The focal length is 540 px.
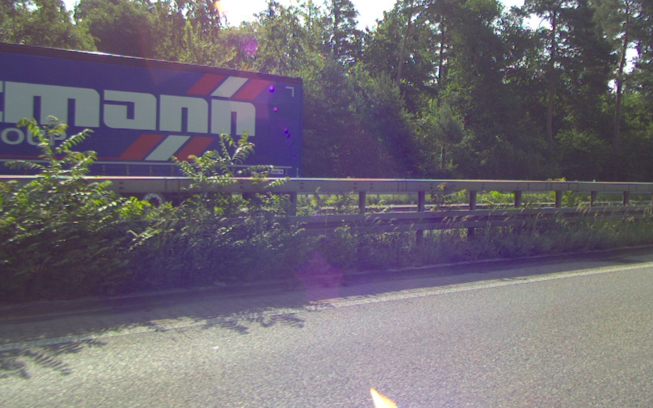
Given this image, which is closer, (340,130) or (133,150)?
(133,150)

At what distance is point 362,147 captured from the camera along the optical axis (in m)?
38.4

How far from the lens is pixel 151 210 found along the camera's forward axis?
276 inches

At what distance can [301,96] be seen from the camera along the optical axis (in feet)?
51.4

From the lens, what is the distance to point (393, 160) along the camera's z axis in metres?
39.8

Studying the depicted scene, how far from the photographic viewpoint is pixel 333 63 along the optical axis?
3704cm

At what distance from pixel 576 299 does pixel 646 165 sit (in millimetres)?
65043

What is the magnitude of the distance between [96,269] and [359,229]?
12.5ft

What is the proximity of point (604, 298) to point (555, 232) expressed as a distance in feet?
12.0

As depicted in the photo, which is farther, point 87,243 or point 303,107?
point 303,107

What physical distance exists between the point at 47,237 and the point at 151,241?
113cm

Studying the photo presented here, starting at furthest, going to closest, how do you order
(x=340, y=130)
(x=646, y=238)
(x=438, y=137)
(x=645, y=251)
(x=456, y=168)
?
(x=456, y=168) → (x=438, y=137) → (x=340, y=130) → (x=646, y=238) → (x=645, y=251)

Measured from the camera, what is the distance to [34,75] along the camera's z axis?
38.4 ft

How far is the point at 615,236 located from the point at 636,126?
213 feet

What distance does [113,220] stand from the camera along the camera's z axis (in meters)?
6.20

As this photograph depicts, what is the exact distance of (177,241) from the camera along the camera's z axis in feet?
21.1

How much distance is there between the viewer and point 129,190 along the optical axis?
6832 millimetres

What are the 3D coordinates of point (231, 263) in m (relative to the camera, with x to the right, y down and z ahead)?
(-1.20, 0.70, 6.75)

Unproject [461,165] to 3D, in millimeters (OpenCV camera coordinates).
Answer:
(11795, -3316, 48249)

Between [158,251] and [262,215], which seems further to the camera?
[262,215]

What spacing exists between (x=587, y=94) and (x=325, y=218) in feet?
175

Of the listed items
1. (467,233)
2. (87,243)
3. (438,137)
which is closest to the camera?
(87,243)

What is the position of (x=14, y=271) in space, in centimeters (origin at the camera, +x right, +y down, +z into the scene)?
(-315, 65, 535)
